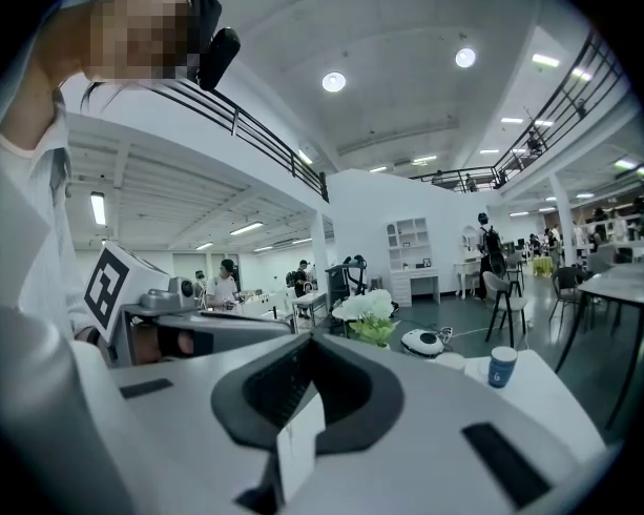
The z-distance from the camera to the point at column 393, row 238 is 137.7 inches.
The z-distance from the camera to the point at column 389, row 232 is 138.7 inches.
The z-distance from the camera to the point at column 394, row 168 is 197.1 inches.
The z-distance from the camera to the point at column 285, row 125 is 120.6 inches.
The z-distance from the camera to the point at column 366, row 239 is 145.3 inches.
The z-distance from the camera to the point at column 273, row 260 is 212.9 inches.
